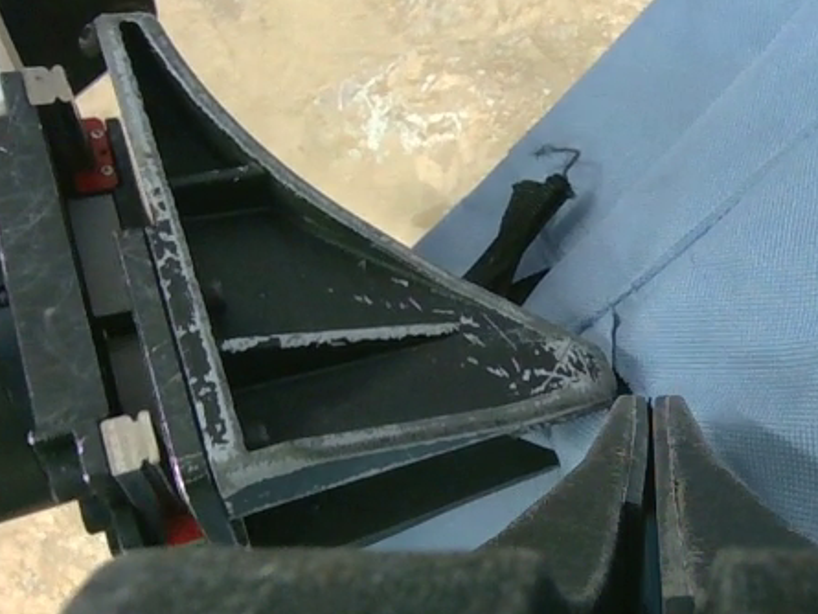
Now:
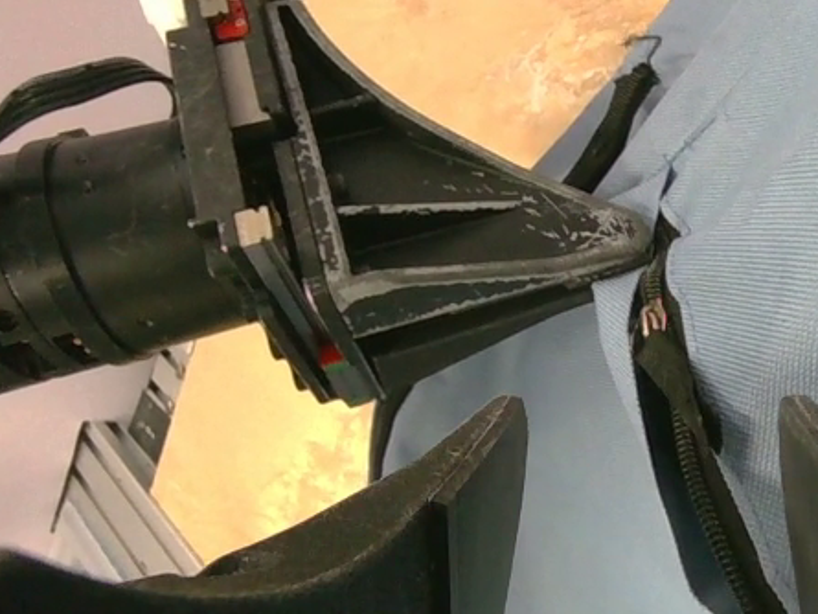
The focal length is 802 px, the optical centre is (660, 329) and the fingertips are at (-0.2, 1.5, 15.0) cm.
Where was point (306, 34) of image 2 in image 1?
[166, 70]
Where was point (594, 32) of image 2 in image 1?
[445, 74]
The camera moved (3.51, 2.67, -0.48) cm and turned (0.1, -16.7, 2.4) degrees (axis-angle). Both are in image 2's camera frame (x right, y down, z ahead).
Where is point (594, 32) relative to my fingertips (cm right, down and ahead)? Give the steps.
In image 1: (445, 74)
Lens distortion: small
Without the rotation = (445, 74) rotated by (-0.1, 16.7, -2.4) degrees = (674, 89)
Shift in x = 674 - 594 = 80 px
Pixels from centre = 674 - 660 = 14 px
Depth = (focal length * move right - pixels from centre * move ahead) / shift = (802 * 3.51 - 14 * (-0.48)) / 80 = (2815.02 - (-6.72)) / 80 = 2821.74 / 80 = 35.3 cm
Right of the camera = (x - centre x) * depth / focal length = (594 - 660) * 35.3 / 802 = -2.9 cm
Down from the camera = (y - centre y) * depth / focal length = (32 - 329) * 35.3 / 802 = -13.1 cm
From the fingertips = (right, down, depth) - fingertips = (-2.9, -13.1, 35.3) - (-0.2, 1.5, 15.0) = (-2.7, -14.6, 20.3) cm
Between the fingers? no
